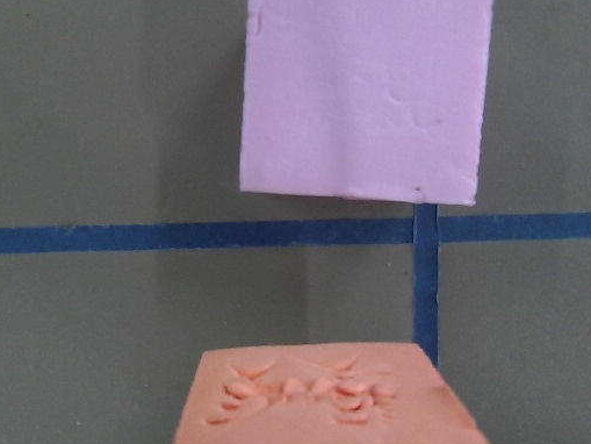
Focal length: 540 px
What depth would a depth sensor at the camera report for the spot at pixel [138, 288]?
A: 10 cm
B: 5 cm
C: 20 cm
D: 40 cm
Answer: C
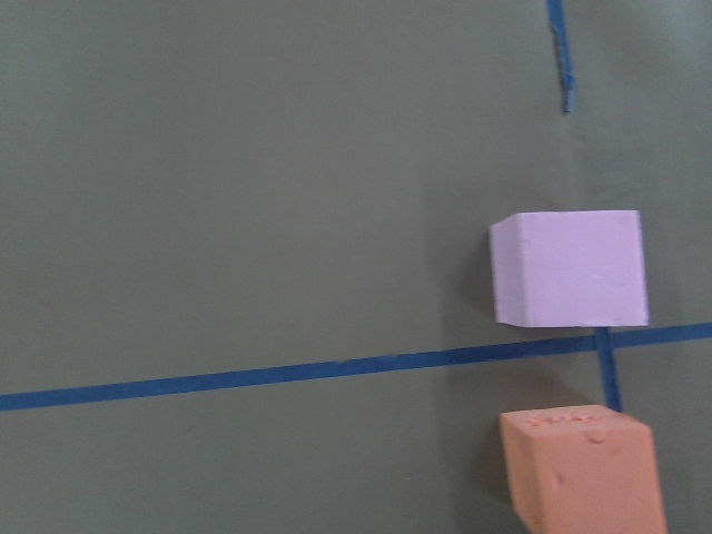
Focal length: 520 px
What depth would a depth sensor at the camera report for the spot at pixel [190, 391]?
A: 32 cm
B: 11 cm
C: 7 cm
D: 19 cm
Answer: A
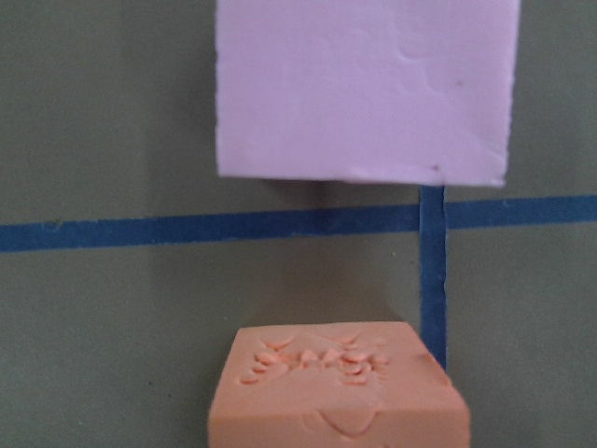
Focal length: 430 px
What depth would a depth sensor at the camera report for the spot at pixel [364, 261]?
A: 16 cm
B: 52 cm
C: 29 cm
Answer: A
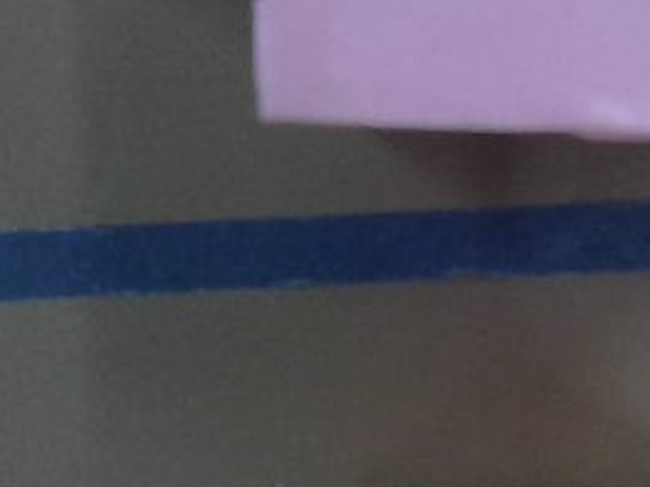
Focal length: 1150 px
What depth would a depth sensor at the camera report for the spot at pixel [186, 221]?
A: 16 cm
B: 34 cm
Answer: A
